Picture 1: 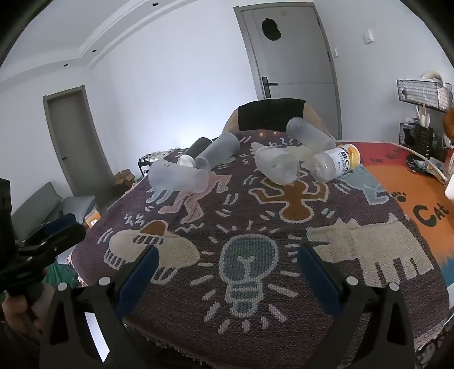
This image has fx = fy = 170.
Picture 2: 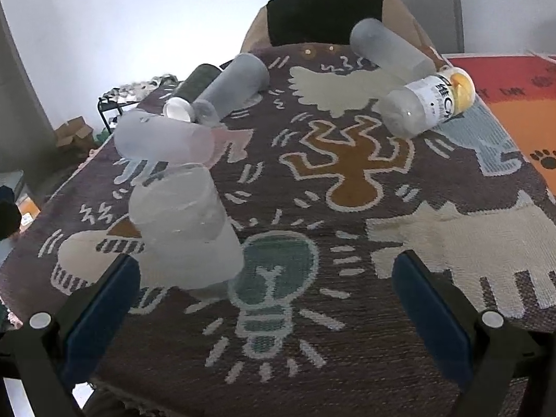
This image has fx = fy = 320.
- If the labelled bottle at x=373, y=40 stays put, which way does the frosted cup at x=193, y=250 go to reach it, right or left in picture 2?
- Right
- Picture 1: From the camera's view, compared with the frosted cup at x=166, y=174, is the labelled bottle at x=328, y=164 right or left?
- Right
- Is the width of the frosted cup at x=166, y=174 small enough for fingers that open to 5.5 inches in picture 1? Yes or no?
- Yes
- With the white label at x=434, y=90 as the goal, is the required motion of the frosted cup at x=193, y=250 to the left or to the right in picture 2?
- Right
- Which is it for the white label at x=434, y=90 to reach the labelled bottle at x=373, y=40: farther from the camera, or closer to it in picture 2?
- Farther
